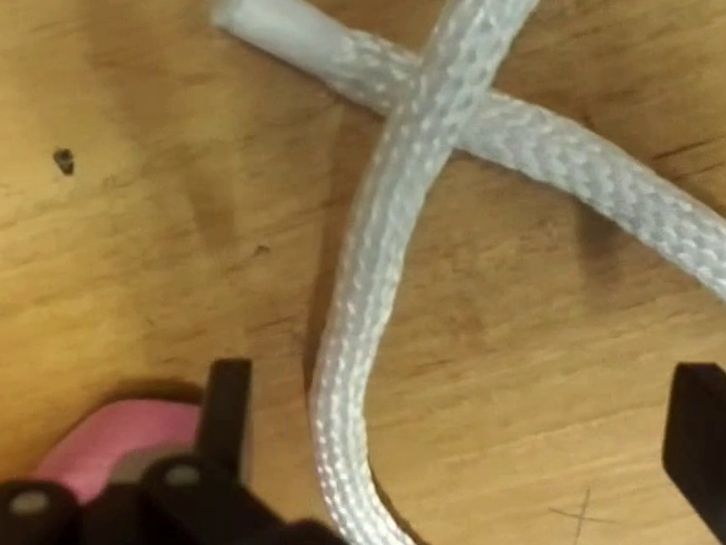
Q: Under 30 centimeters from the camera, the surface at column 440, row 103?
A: Yes
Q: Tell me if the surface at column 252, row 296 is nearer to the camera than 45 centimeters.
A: Yes
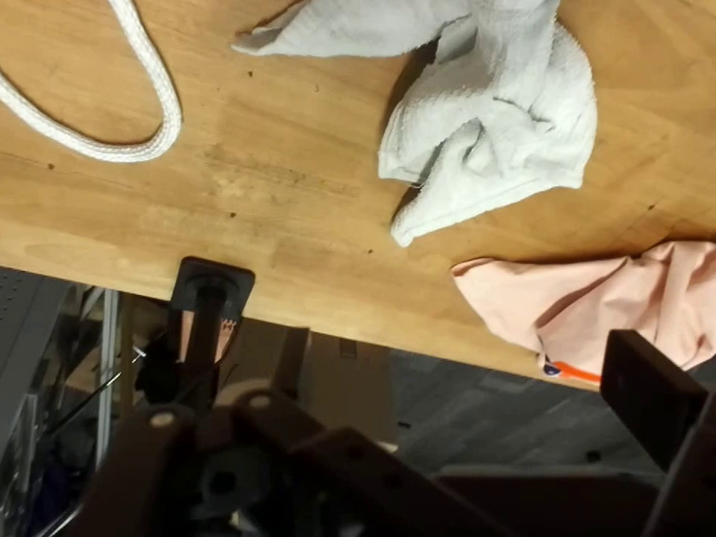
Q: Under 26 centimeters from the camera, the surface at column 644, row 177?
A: No
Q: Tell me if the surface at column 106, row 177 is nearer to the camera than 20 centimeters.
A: No
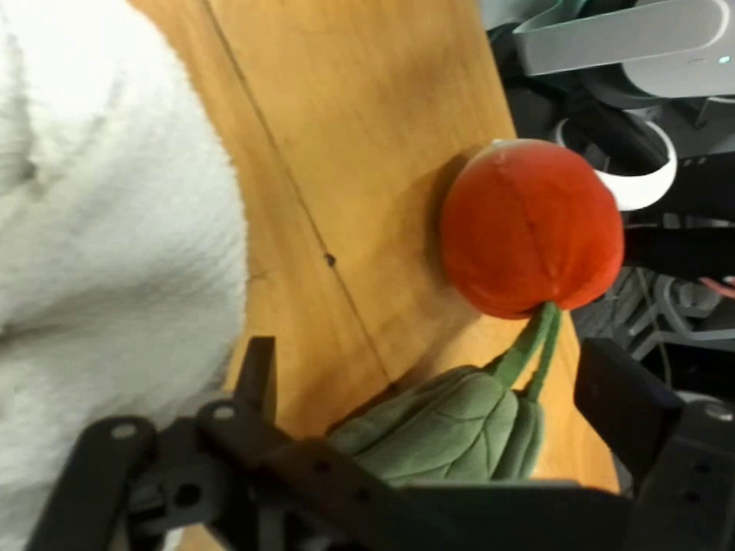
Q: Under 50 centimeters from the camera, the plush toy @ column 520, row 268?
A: Yes
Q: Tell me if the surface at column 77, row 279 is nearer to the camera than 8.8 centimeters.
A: No
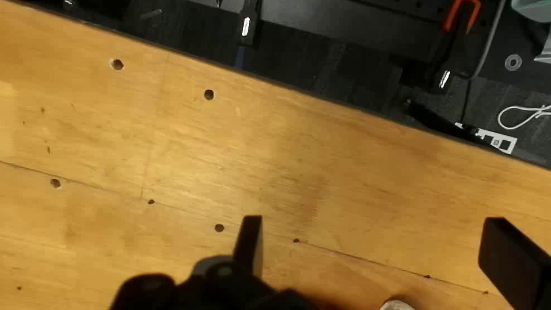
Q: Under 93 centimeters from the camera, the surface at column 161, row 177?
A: Yes
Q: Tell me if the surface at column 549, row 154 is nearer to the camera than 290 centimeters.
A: Yes
